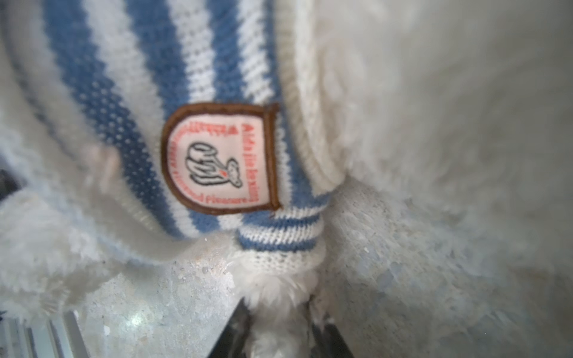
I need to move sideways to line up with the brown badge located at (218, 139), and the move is 1.5 centimeters left.
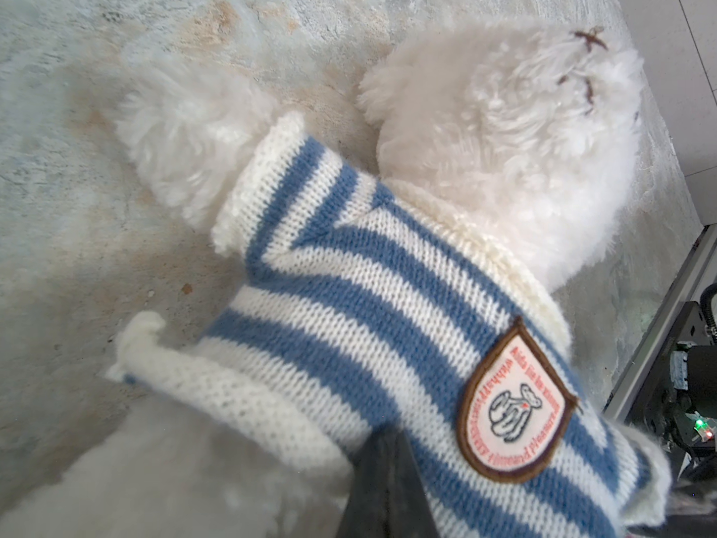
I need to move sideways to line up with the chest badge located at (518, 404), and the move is 3.8 centimeters right.
